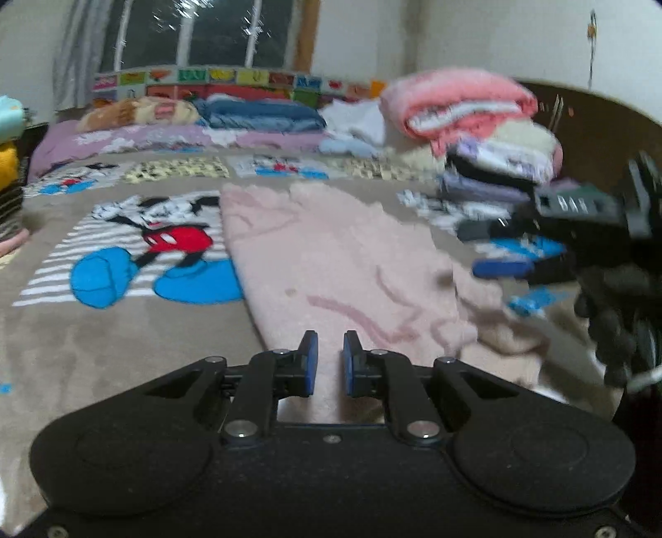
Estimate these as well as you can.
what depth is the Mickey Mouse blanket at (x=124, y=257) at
about 28.6 cm
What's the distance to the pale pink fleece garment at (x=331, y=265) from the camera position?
about 27.0 cm
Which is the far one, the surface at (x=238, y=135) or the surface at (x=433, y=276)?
the surface at (x=238, y=135)
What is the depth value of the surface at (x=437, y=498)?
about 4.1 cm
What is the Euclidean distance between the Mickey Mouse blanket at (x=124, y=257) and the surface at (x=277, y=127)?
about 118.0 cm
